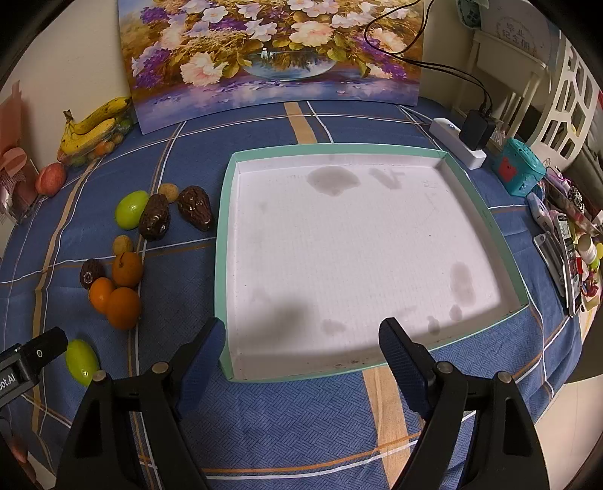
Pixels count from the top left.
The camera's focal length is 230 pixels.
From the viewpoint of this photo, the spot at pixel (461, 252) is 21 centimeters away.
The vector from the spot at pixel (461, 252) to the spot at pixel (279, 193) has a length of 21 centimeters.
The camera sees the spot at pixel (427, 107) at a depth of 41 centimeters.
The estimated distance from the spot at pixel (181, 342) to the spot at pixel (233, 202) is 15 centimeters.
Between the spot at pixel (279, 193) and the spot at pixel (161, 255), the one more in the foreground is the spot at pixel (161, 255).
Comparing how far the spot at pixel (249, 382) and the spot at pixel (181, 342) are from the camera, the farther is the spot at pixel (181, 342).
